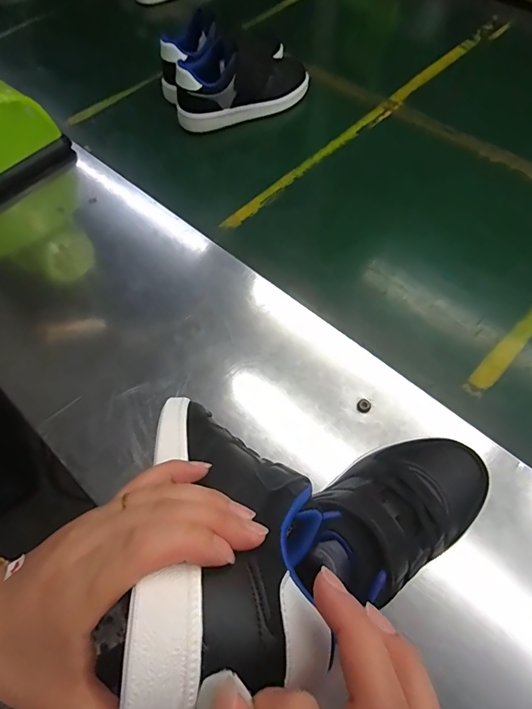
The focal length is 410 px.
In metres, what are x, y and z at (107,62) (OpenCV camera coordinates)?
(-0.329, -0.606, 0.861)

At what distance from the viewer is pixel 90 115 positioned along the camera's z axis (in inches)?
25.24

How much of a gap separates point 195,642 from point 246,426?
0.714 ft

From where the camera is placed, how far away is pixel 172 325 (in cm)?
42.6

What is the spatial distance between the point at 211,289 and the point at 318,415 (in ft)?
0.583

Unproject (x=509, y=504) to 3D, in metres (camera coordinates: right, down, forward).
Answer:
(0.191, 0.118, 0.325)

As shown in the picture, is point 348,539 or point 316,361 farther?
point 316,361

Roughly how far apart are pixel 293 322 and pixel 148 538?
282 mm

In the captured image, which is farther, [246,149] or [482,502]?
[246,149]

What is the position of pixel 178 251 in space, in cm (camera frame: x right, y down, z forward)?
(-10.0, -11.8, 47.1)

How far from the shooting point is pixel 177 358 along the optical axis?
40.6cm

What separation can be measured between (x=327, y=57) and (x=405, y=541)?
1128 millimetres

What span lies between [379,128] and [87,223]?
42.5 cm

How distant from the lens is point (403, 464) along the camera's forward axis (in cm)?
29.9

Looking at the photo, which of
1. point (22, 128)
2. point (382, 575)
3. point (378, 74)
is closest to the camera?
point (382, 575)

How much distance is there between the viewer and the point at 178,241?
1.568ft

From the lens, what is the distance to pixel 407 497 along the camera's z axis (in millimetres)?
273

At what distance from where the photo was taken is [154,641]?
15.2 cm

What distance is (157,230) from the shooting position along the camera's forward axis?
0.487m

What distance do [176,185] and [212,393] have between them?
401 millimetres

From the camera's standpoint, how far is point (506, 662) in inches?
10.93

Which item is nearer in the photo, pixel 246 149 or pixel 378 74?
pixel 246 149

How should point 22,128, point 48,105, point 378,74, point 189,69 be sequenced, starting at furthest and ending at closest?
point 378,74 → point 48,105 → point 189,69 → point 22,128
